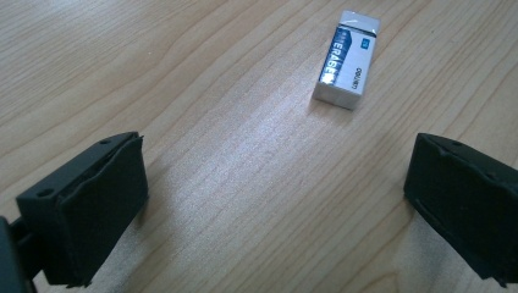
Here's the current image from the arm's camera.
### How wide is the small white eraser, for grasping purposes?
0.017 m

